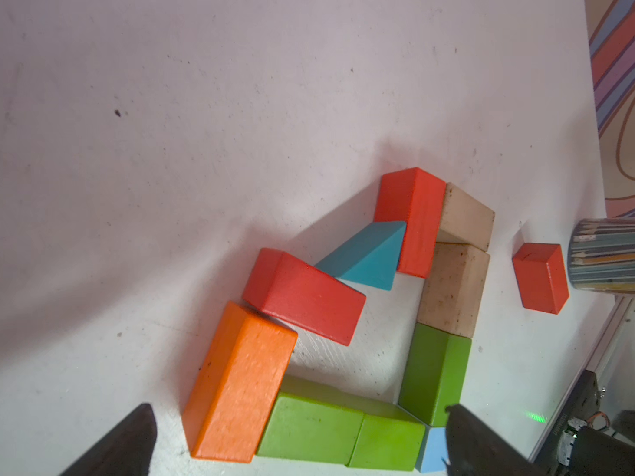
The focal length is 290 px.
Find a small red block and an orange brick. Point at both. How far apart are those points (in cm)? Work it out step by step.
Small red block: pixel (539, 259), depth ≈ 27.4 cm
Orange brick: pixel (226, 413), depth ≈ 12.7 cm
Difference in the image plane ≈ 26.6 cm
Depth difference = 27.4 − 12.7 = 14.7 cm
Distance = √(difference in the image plane² + depth difference²) = √(26.6² + 14.7²) = 30.4 cm
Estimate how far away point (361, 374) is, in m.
0.203
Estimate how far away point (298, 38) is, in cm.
16.2
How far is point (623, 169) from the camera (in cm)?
42.6
